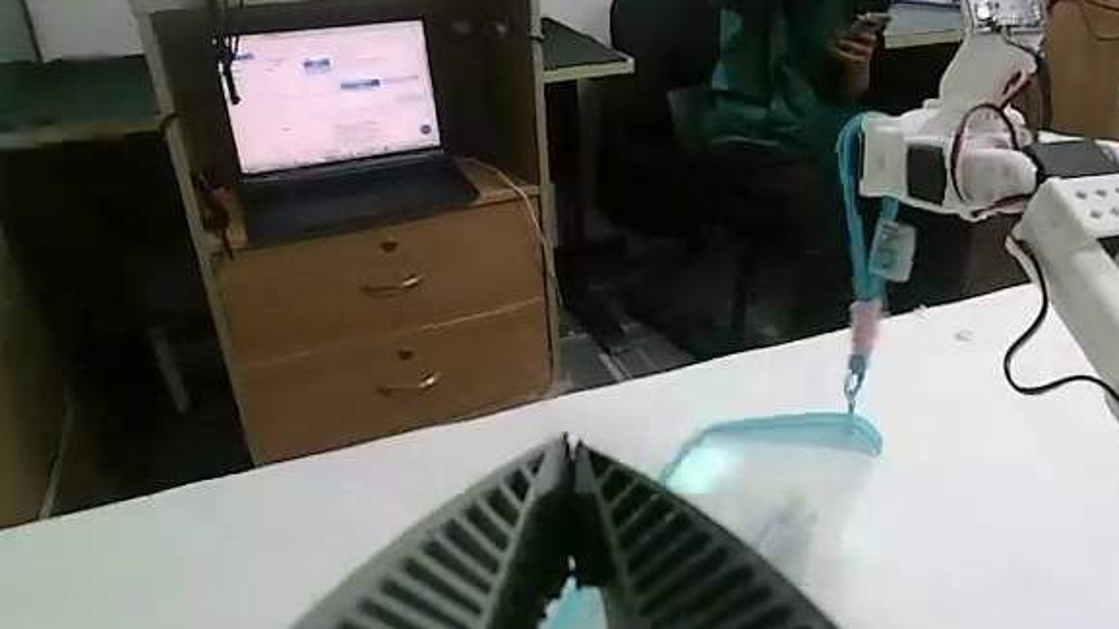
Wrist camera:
If the lens is focused on the laptop, should I tell the photographer to turn the focus nearer or farther to sharpen the pouch?
A) nearer B) farther
Answer: A
To tow the wooden drawer cabinet @ column 390, row 345 further from the centre of the photo, which side of it should the rope be tied to, right or left?
A) right B) left
Answer: B
If image x increased to the left instead, would the x of the pouch minus the x of the laptop be negative or positive?
A) negative B) positive
Answer: A
Would moving the pouch a bit to the left, as the camera sees it, bring it sideways closer to the laptop?
A) yes B) no
Answer: A
If y grows downward from the top of the photo, does the laptop have a bigger y than the pouch?
A) yes B) no
Answer: B
